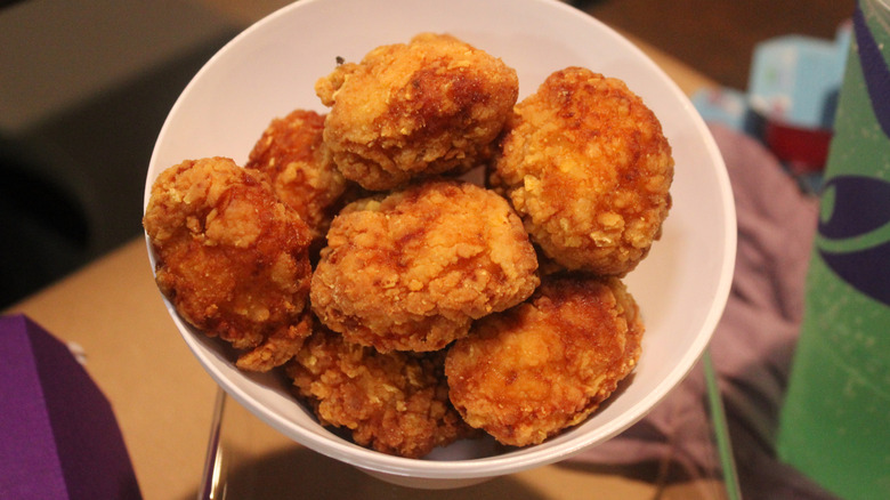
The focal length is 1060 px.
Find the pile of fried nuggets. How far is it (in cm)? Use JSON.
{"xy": [427, 248], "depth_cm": 20.1}
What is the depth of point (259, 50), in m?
0.237
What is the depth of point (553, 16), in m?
0.244
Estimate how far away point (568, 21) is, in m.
0.243
